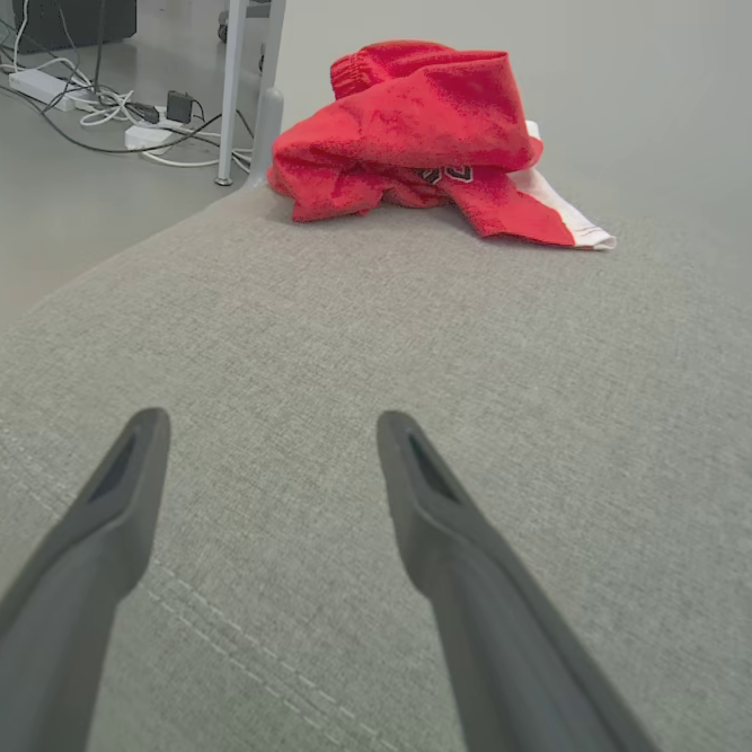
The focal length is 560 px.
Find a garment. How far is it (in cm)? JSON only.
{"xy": [421, 142], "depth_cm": 29.5}
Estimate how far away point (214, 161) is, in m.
1.232
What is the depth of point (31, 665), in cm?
6.1
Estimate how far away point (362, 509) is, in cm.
18.5
